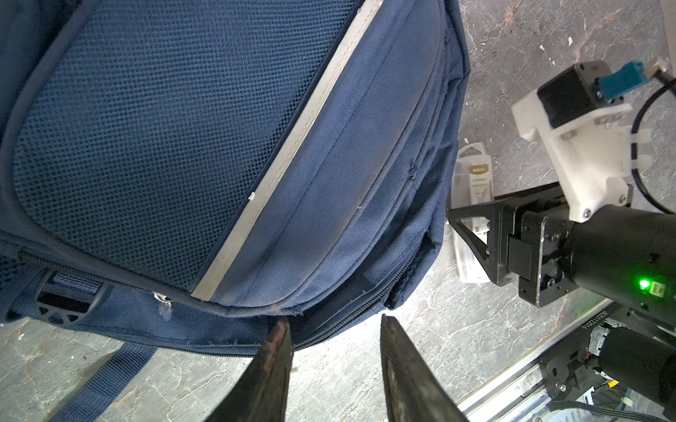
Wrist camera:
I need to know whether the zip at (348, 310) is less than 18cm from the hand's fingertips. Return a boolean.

True

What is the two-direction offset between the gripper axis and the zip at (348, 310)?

Right 0.9cm, down 4.9cm

